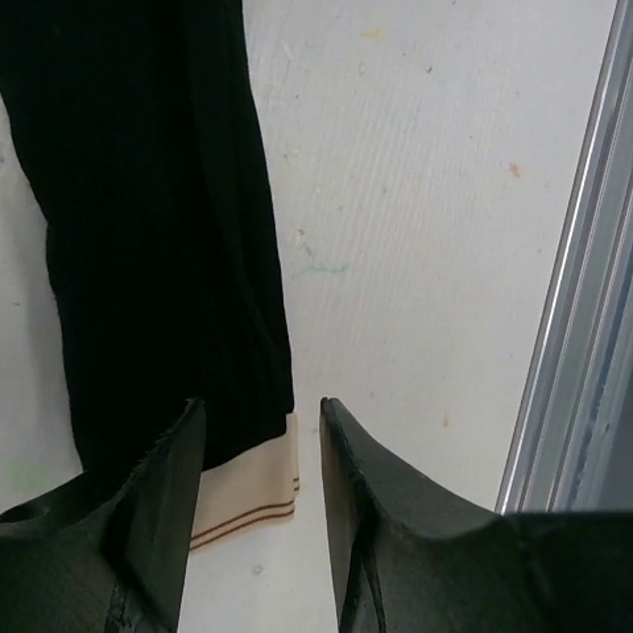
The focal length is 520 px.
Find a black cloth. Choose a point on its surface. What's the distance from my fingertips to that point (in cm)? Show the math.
Where the fingertips would meet: at (263, 405), depth ≈ 14.8 cm
Black cloth: at (129, 104), depth ≈ 14.9 cm
Forward = object depth − fingertip depth = 14.9 − 14.8 = 0.1 cm
Right of the fingertips ≈ -3.9 cm
Down from the fingertips ≈ -8.8 cm
Straight-line distance = √(forward² + right² + down²) = √(0.1² + (-3.9)² + (-8.8)²) = 9.6 cm
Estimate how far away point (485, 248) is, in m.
0.258
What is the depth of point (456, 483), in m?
0.276
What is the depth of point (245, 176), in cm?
17.0
